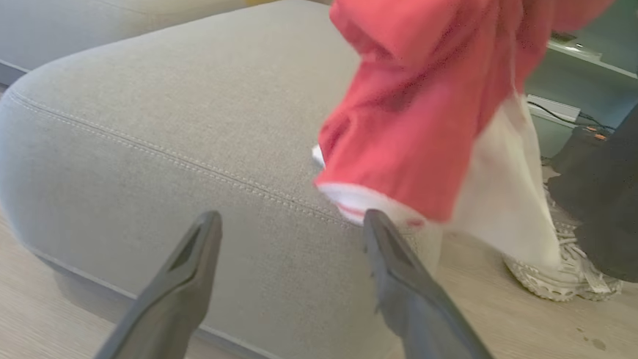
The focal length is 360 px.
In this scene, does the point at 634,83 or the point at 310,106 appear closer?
the point at 310,106

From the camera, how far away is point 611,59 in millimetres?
1484

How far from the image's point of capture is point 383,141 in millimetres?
239

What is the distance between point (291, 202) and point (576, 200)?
940mm

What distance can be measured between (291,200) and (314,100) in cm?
17.1

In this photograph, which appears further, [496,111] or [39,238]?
[39,238]

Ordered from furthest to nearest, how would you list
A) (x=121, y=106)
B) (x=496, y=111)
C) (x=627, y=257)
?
1. (x=627, y=257)
2. (x=121, y=106)
3. (x=496, y=111)

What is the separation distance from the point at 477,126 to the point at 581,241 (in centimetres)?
78.6

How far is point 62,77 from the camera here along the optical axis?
1.340 ft

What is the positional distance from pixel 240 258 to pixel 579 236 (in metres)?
0.823

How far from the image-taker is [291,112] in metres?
0.431

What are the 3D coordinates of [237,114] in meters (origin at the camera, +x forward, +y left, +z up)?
(0.410, 0.095, 0.076)

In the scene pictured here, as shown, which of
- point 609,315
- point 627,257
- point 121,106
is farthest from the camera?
point 609,315

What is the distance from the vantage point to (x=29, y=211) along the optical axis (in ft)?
1.416

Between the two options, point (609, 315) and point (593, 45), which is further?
point (593, 45)

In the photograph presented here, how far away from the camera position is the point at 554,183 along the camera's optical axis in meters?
1.047

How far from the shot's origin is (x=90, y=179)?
1.256 ft

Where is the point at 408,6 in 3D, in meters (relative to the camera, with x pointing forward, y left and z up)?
(0.182, -0.045, 0.088)

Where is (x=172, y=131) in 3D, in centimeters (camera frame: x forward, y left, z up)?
(38.0, 16.0, 5.3)

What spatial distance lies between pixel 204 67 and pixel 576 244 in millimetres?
900

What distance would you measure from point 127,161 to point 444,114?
32.0 cm

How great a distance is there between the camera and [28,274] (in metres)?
0.566

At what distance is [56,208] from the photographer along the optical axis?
0.414 meters
